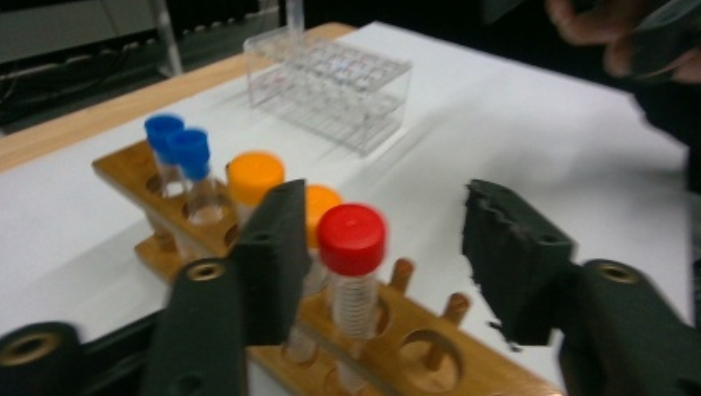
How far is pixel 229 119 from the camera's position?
396mm

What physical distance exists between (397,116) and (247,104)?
0.569 ft

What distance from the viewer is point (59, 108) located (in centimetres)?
154.1

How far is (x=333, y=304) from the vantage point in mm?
129

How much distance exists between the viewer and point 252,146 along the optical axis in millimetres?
362

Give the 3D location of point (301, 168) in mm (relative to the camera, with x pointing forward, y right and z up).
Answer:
(342, -45, 27)

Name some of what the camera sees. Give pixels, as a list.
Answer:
- red-capped clear tube [350, 272]

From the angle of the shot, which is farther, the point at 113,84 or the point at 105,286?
the point at 113,84

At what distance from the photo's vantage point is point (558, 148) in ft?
1.296

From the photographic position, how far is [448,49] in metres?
0.598

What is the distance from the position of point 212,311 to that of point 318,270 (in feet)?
0.256

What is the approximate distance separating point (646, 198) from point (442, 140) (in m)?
0.197

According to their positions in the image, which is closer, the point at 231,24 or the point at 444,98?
the point at 444,98

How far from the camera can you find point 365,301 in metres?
0.120

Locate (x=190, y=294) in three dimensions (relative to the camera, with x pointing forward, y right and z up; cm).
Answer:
(6.4, -2.8, -1.7)

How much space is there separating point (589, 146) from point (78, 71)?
2207 millimetres

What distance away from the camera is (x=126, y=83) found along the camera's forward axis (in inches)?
68.43

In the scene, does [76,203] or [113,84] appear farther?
[113,84]
